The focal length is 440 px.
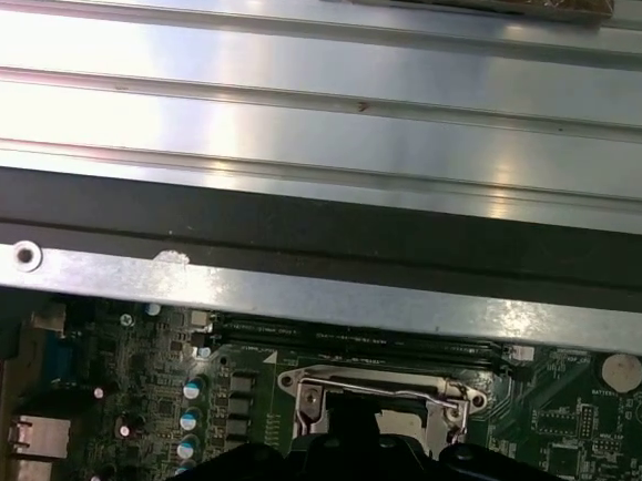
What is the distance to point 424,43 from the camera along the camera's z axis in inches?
9.79

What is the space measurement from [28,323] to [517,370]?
224 millimetres

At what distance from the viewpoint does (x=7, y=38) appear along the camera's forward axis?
0.816ft

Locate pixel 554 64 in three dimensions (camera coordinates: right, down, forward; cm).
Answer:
(13.4, -10.0, 24.7)

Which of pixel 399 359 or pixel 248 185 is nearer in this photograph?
pixel 399 359

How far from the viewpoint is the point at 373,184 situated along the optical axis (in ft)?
0.823

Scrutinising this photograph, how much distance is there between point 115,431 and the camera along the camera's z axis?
21.7 cm

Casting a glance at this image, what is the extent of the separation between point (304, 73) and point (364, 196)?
7.8 cm

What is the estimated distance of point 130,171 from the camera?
0.825 feet

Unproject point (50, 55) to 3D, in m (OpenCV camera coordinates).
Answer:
(-0.154, -0.105, 0.250)

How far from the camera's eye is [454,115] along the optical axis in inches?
9.81

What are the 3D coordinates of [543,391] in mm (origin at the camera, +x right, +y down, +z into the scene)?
(112, 76, 216)

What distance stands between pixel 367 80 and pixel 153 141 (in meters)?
0.127

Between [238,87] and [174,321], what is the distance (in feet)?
0.441

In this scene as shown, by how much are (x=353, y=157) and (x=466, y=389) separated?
0.137 meters

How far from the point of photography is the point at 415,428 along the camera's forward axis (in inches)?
8.19

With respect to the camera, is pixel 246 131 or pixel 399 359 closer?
pixel 399 359

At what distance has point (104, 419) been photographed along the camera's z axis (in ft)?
0.721

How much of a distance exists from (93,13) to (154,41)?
0.039 meters

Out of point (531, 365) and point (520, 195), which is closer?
point (531, 365)

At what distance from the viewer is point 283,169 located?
252 millimetres
